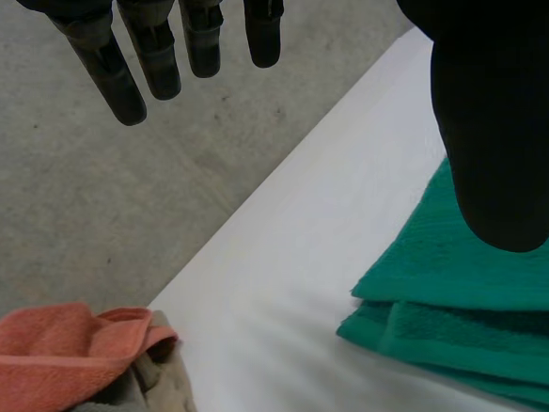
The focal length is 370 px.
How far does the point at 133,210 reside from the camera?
0.613 metres

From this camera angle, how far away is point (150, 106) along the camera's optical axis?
626 millimetres

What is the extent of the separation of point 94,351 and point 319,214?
285 millimetres

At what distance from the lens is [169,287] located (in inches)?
24.60

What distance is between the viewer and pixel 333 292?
12.94 inches

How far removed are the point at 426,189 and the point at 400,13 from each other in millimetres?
780

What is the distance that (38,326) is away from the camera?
35.6 cm

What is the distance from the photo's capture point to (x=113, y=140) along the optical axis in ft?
1.963

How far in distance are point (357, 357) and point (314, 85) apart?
648 mm

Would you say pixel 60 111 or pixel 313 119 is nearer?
pixel 60 111

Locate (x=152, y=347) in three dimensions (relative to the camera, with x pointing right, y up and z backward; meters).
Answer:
(-0.142, -0.165, -0.429)

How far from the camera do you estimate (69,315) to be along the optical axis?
386mm

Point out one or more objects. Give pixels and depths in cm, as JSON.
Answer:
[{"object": "orange cloth", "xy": [50, 354], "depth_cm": 33.0}]

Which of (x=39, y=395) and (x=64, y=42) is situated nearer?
(x=39, y=395)

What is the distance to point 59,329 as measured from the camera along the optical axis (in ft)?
1.185

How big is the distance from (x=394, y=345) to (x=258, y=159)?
53.0cm

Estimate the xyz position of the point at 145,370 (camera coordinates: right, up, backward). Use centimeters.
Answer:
(-13.2, -16.7, -37.4)

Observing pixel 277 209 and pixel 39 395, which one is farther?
pixel 277 209
